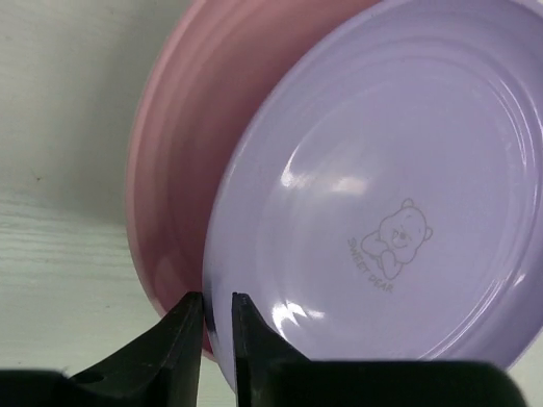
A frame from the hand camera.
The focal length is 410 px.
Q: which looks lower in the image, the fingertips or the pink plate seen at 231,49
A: the fingertips
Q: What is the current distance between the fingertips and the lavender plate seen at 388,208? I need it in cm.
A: roughly 8.6cm
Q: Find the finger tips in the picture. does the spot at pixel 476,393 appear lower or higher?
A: lower
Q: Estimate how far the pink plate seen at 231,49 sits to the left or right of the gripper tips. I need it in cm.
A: 0.5cm to the right
